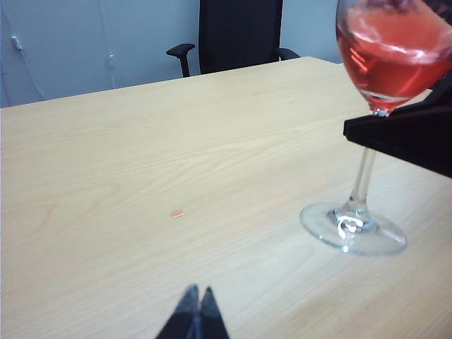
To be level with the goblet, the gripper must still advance 11.1 centimeters.
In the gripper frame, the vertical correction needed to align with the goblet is 4.7 centimeters up.
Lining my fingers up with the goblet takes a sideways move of 9.1 centimeters right.
